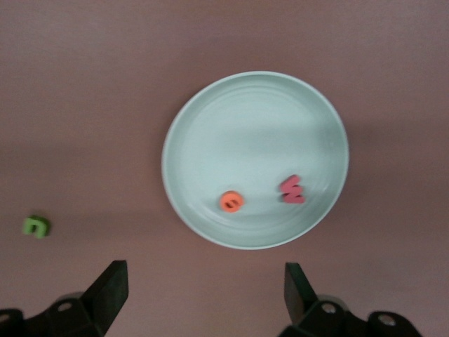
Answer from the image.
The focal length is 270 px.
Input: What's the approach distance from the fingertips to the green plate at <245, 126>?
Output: About 144 mm along the axis.
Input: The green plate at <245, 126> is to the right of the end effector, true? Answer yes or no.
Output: yes
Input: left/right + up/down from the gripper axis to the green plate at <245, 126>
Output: Go 33 mm to the right and 90 mm up.
